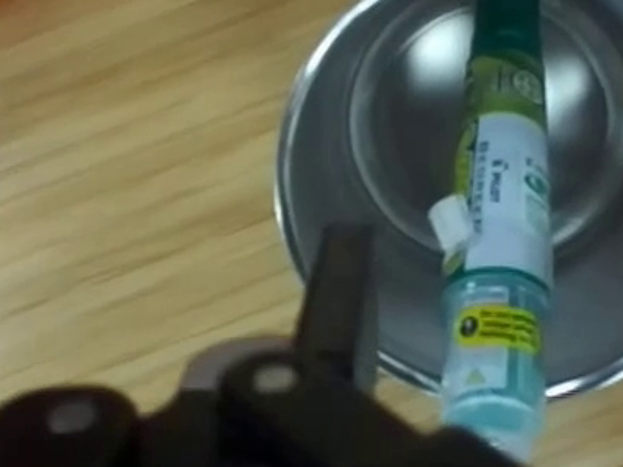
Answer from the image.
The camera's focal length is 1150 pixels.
From the camera, how far is the spot at [299, 174] in cm? Number only.
22.6
Which is nearer to us in this shot, the marker at pixel [508, 189] or the spot at [0, 88]?
marker at pixel [508, 189]
camera to the spot at [250, 142] distance pls
Answer in cm. Number only.
31.5
Which one is closer to the lens, the spot at [594, 111] or the spot at [580, 381], in this image?
spot at [580, 381]
Find the distance between the spot at [52, 146] and the camera. Answer in cm. Number only.
32.2
distance from camera to the spot at [278, 83] in cm? Number only.
30.9
Tell me the distance between the marker at pixel [508, 189] and the spot at [594, 111]. Answer in cm. Number only.
7.4
